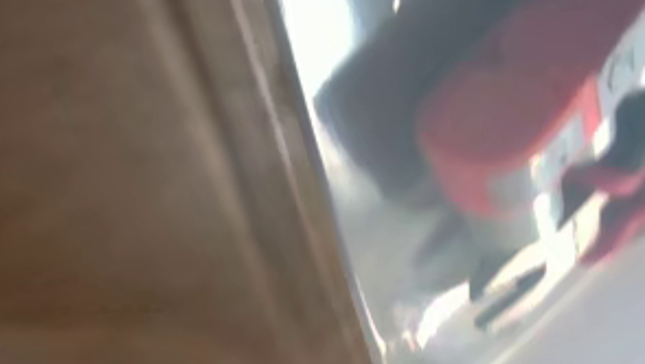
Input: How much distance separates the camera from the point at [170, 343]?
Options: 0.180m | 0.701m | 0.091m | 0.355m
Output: 0.091m
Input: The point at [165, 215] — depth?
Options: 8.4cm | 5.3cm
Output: 8.4cm
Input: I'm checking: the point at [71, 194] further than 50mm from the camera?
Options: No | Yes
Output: Yes
